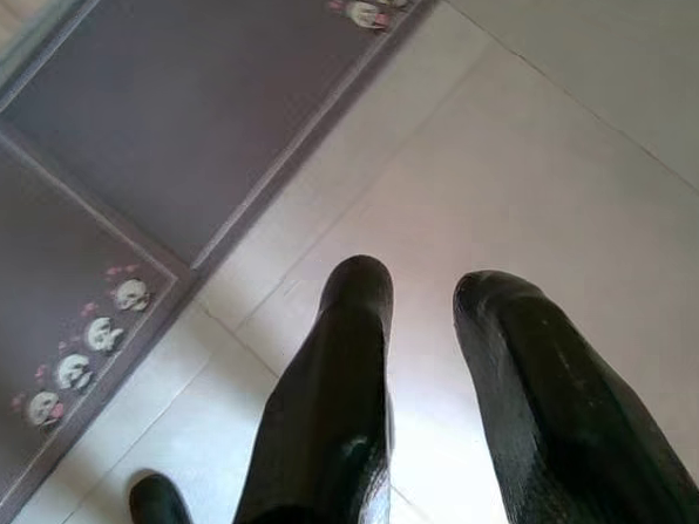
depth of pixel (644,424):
0.060 m
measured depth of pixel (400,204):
0.661 m
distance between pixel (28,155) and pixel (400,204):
0.547 m
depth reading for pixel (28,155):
0.692 m
